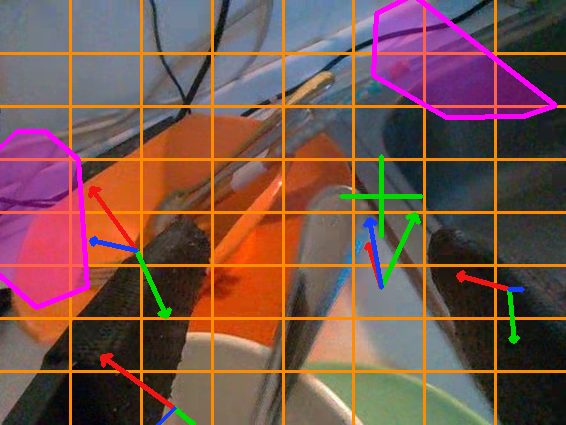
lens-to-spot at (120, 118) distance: 40 centimetres
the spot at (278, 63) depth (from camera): 41 centimetres
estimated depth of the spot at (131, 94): 40 centimetres
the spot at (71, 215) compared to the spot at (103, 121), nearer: the spot at (71, 215)
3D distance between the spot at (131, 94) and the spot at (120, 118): 3 centimetres
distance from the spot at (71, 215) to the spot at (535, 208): 48 centimetres
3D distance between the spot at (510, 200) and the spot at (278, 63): 32 centimetres
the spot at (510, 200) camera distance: 43 centimetres
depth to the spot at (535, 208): 41 centimetres
